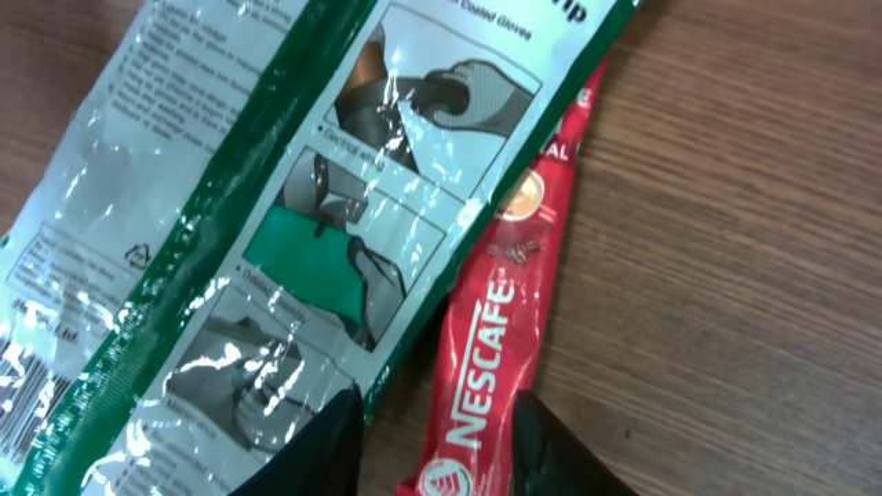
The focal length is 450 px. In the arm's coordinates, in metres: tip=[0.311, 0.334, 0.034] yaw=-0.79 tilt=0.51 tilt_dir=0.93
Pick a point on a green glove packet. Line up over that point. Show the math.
Green glove packet: at (276, 207)
Going straight down, the gripper lands at: (445, 379)
Gap right in the picture ≈ -0.050 m
Gap up in the picture ≈ 0.049 m
Picture right, in the arm's axes = (cos(yaw), sin(yaw)) = (cos(-0.79), sin(-0.79)) = (0.704, -0.710)
Picture up, in the arm's axes = (-sin(yaw), cos(yaw)) = (0.710, 0.704)
Move = gap right × picture right + gap up × picture up = -0.050 × (0.704, -0.710) + 0.049 × (0.710, 0.704) = (0.000, 0.070) m
New position = tip + move = (0.311, 0.334) + (0.000, 0.070) = (0.311, 0.404) m
Distance to move = √(0.000² + 0.070²) = 0.070 m
Lined up to begin with (within 0.02 m)? 0.070 ≥ 0.02, so no
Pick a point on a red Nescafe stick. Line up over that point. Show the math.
Red Nescafe stick: at (476, 372)
Going straight down, the gripper lands at: (445, 379)
Gap right in the picture ≈ 0.008 m
Gap up in the picture ≈ 0.001 m
Picture right, in the arm's axes = (cos(yaw), sin(yaw)) = (cos(-0.79), sin(-0.79)) = (0.704, -0.710)
Picture up, in the arm's axes = (-sin(yaw), cos(yaw)) = (0.710, 0.704)
Move = gap right × picture right + gap up × picture up = 0.008 × (0.704, -0.710) + 0.001 × (0.710, 0.704) = (0.006, -0.005) m
New position = tip + move = (0.311, 0.334) + (0.006, -0.005) = (0.317, 0.329) m
Distance to move = √(0.006² + (-0.005)²) = 0.008 m
Lined up to begin with (within 0.02 m)? 0.008 < 0.02, so yes
